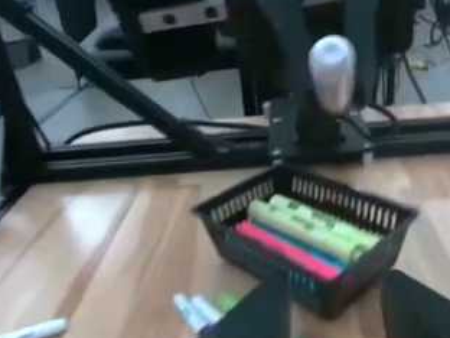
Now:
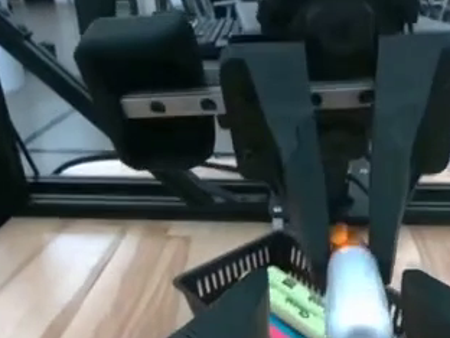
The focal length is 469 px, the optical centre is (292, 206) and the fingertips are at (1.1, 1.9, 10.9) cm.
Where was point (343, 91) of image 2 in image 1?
out of view
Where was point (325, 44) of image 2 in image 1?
out of view
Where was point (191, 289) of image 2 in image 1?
[206, 215]
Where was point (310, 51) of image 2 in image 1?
out of view
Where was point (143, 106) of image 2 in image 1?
[157, 20]
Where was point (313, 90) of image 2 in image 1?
out of view
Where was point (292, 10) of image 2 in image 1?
out of view
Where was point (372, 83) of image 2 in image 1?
out of view
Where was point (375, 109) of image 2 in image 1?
out of view
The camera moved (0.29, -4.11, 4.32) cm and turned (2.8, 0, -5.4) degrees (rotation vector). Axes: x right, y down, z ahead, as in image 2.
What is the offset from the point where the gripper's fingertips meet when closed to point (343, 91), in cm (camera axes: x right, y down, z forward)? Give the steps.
Match in image 1: out of view, so can't triangulate
Depth ~ 17.4 cm
Right of the camera = (x - centre x) * depth / focal length = (343 - 292) * 17.4 / 469 = 1.9 cm
Down from the camera = (y - centre y) * depth / focal length = (91 - 206) * 17.4 / 469 = -4.3 cm
From the fingertips = (right, down, depth) - fingertips = (1.9, -4.3, 17.4) - (1.1, 1.9, 10.9) = (0.8, -6.2, 6.5) cm
Would closing now pinch that exact spot? no
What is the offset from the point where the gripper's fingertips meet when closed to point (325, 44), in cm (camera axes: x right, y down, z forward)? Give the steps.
Match in image 1: out of view, so can't triangulate
Depth ~ 17.2 cm
Right of the camera = (x - centre x) * depth / focal length = (325 - 292) * 17.2 / 469 = 1.2 cm
Down from the camera = (y - centre y) * depth / focal length = (44 - 206) * 17.2 / 469 = -5.9 cm
From the fingertips = (right, down, depth) - fingertips = (1.2, -5.9, 17.2) - (1.1, 1.9, 10.9) = (0.1, -7.8, 6.3) cm
Would closing now pinch that exact spot? no
